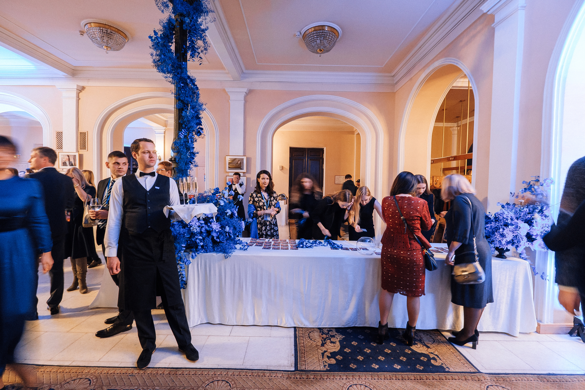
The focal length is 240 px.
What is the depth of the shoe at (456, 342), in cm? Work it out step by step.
Opposite edges: (448, 337), (477, 344)
True size across the view ≈ 27.7 cm
Size in the image = sqrt((477 - 448)^2 + (344 - 337)^2) = 30 px
Depth = focal length * true size / size in the image = 240 * 27.7 / 30 = 221.6 cm
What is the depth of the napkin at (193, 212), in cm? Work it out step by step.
Opposite edges: (163, 212), (217, 209)
True size across the view ≈ 41.8 cm
Size in the image = sqrt((217 - 163)^2 + (212 - 209)^2) = 54 px
Depth = focal length * true size / size in the image = 240 * 41.8 / 54 = 185.8 cm
